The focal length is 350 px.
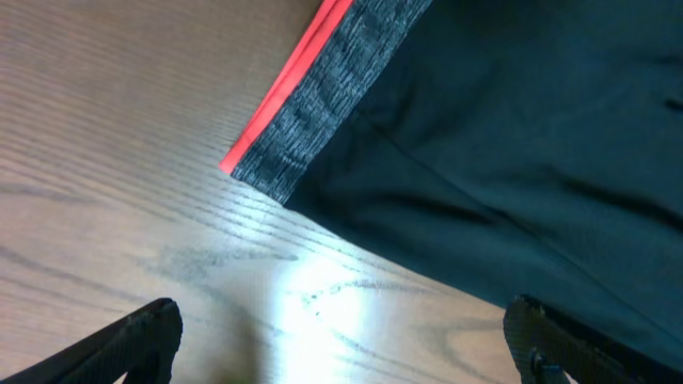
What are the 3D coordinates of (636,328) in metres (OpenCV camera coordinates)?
(0.240, 0.112, 0.282)

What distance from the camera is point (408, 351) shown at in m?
0.287

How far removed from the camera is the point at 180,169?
23.3cm

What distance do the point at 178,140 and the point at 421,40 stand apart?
0.549 feet

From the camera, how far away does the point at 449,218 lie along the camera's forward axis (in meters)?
0.248

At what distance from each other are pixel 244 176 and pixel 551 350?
0.635 ft

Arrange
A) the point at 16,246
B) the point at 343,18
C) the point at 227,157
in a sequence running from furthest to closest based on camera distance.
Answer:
the point at 16,246 > the point at 227,157 > the point at 343,18

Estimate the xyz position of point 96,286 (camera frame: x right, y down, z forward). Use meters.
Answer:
(-0.187, 0.071, 0.258)

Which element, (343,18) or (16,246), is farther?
(16,246)

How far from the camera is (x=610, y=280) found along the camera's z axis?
0.270 metres

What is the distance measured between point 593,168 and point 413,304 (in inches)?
6.43

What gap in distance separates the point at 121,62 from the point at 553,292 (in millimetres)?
347

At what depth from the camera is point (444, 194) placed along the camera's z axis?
24.3cm

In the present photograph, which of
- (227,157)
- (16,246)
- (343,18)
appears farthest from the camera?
(16,246)

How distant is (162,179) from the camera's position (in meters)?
0.234

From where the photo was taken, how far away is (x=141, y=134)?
0.225 m

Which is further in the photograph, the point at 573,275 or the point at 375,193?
the point at 573,275

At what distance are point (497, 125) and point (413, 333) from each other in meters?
0.174

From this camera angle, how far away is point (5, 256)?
24.8 cm

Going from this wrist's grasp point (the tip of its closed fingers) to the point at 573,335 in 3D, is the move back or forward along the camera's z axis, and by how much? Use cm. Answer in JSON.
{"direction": "back", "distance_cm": 2.3}

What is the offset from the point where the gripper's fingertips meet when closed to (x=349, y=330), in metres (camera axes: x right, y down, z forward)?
(0.005, 0.077, 0.183)

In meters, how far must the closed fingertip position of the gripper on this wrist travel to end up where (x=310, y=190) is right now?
0.147

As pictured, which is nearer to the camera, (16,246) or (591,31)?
(591,31)

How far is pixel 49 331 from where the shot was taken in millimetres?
269

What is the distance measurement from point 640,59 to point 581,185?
86 mm

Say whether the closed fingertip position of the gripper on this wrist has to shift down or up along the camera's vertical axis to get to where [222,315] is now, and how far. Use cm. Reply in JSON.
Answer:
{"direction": "down", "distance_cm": 6.2}

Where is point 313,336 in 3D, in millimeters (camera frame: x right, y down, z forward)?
(-26, 116, 279)
